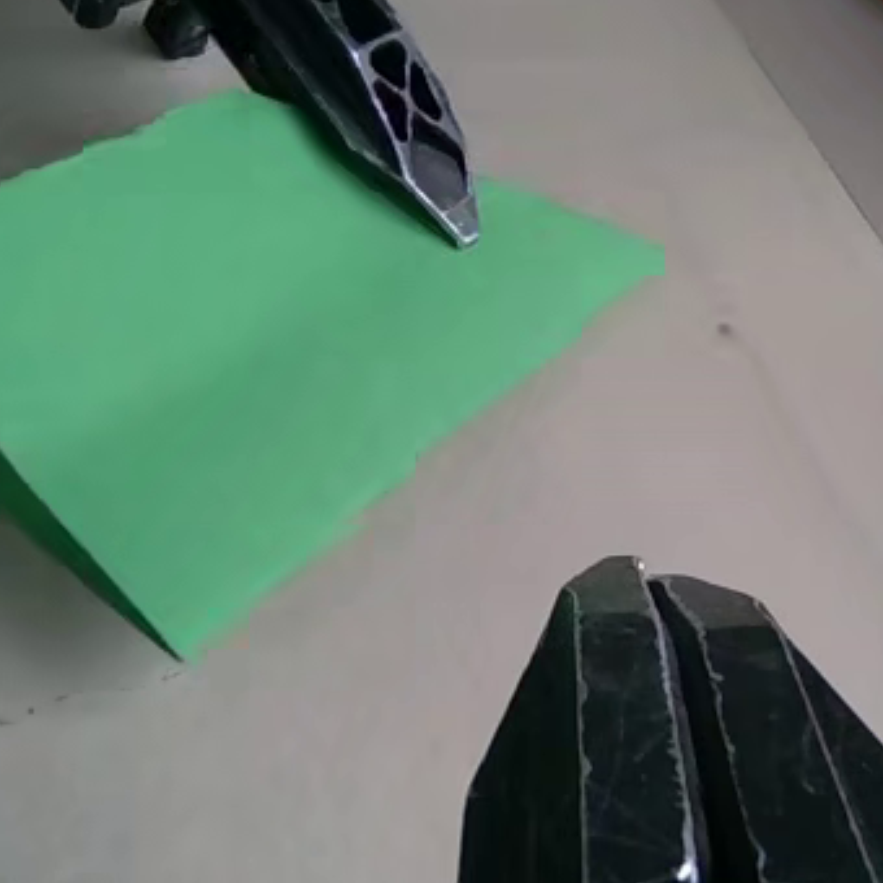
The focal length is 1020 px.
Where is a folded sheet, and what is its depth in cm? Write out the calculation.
Position in the image: (248, 367)
Opposite edges: (143, 125), (417, 458)
Span in pixels = sqrt((417 - 143)^2 + (458 - 125)^2) = 431 px
Real span ≈ 7.8 cm
Depth = focal length * real span / span in pixels = 1020 * 7.8 / 431 = 18.5 cm
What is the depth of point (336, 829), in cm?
17.7
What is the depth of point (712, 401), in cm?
24.9
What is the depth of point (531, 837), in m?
0.06
